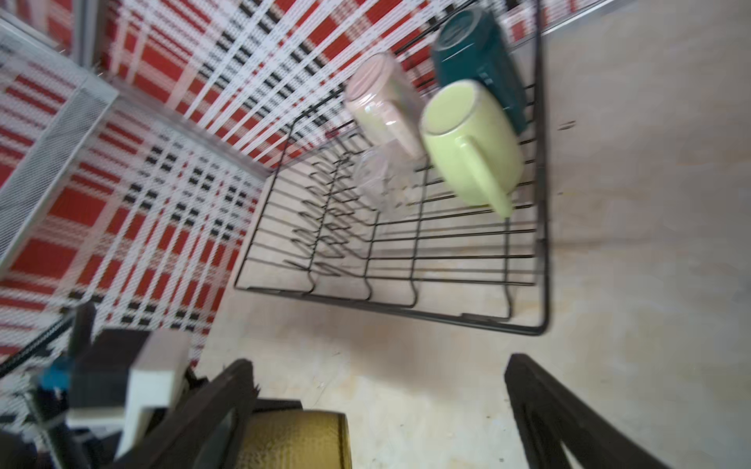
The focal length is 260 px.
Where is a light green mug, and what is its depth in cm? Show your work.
Location: (468, 134)
Endpoints: (442, 88), (510, 215)
Apparent span = √((510 − 442)² + (215 − 88)²) = 144 px
Physical span ≈ 12.8 cm
Depth = focal length × physical span ÷ apparent span = 260 × 12.8 ÷ 144 = 23.1 cm
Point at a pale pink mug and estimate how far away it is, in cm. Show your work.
Location: (384, 103)
Endpoints: (363, 130), (417, 93)
Apparent span = √((417 − 363)² + (130 − 93)²) = 65 px
Physical span ≈ 8.0 cm
Depth = focal length × physical span ÷ apparent span = 260 × 8.0 ÷ 65 = 32.0 cm
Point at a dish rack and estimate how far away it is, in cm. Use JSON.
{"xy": [450, 264], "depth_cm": 32.2}
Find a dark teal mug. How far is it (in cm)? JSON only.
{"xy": [468, 51], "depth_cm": 24.8}
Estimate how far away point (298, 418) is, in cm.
18.9
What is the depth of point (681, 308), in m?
0.190
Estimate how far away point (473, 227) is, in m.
0.322
